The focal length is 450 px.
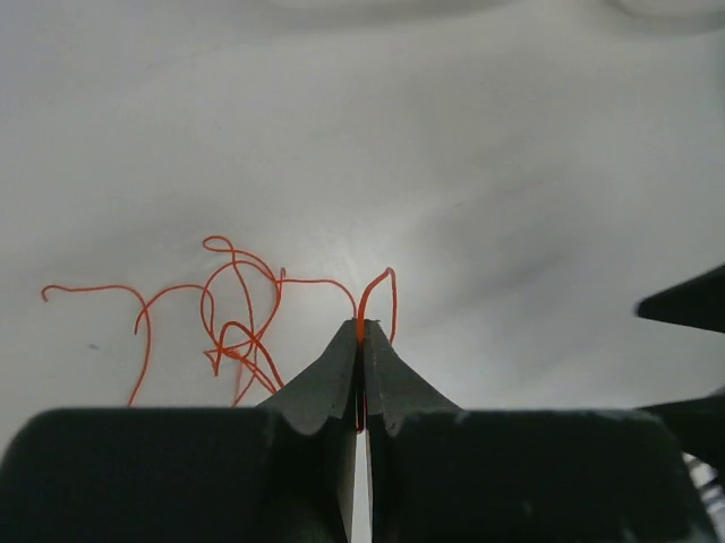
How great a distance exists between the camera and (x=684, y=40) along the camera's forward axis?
1.385 ft

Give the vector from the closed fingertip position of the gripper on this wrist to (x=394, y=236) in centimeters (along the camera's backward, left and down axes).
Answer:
(-21.0, -2.6, -5.1)

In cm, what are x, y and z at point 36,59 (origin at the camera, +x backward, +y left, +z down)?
(-30.2, 22.5, -15.1)

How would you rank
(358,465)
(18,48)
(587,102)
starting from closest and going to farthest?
(358,465) < (18,48) < (587,102)

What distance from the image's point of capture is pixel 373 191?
35.5cm

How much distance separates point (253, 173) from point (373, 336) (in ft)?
0.804

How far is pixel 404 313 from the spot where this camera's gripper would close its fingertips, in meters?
0.216

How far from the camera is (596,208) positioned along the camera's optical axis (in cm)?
40.1

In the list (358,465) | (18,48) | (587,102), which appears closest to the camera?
(358,465)

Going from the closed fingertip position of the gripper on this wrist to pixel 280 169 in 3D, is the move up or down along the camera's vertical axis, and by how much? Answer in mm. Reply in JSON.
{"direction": "up", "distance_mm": 101}

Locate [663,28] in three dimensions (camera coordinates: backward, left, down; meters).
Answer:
(-0.416, -0.283, -0.237)

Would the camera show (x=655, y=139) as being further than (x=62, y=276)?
Yes

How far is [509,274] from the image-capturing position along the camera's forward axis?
0.382 m

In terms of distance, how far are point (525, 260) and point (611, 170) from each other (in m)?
0.123

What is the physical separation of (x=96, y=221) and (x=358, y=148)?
0.652ft

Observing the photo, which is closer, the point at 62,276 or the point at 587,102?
the point at 62,276

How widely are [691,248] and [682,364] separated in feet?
0.373

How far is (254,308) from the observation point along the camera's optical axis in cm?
33.5

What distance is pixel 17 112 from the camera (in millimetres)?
300

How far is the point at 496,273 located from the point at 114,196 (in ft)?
0.993

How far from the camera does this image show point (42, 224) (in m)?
0.303

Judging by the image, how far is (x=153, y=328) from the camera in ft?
1.049

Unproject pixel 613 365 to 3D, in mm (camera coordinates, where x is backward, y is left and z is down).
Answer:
(-408, -230, 81)

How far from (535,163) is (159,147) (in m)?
0.305

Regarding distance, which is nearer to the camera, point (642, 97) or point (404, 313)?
point (404, 313)

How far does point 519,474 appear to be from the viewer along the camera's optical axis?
1.22 inches

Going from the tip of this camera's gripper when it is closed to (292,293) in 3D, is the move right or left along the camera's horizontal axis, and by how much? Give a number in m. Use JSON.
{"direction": "left", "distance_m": 0.053}
